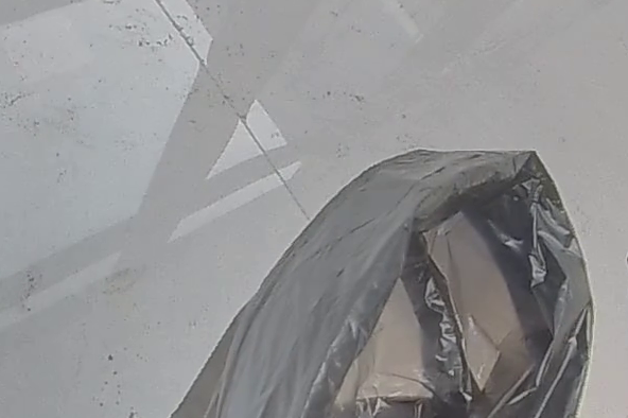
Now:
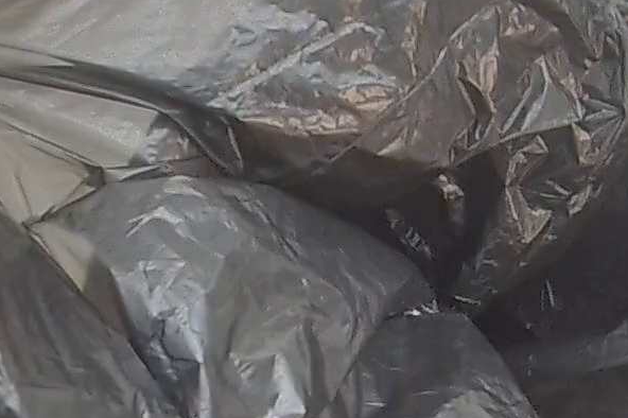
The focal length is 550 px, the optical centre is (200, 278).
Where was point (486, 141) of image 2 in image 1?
moved
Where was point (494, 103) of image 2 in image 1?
moved
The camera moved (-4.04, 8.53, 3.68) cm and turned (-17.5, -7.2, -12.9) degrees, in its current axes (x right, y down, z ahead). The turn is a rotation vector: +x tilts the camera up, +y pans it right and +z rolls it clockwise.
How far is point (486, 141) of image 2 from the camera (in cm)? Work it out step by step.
In image 1: it moved, so can't triangulate
Estimated depth ≈ 11.1 cm
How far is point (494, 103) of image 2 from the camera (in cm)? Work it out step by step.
In image 1: it moved, so can't triangulate
Estimated depth ≈ 10.6 cm
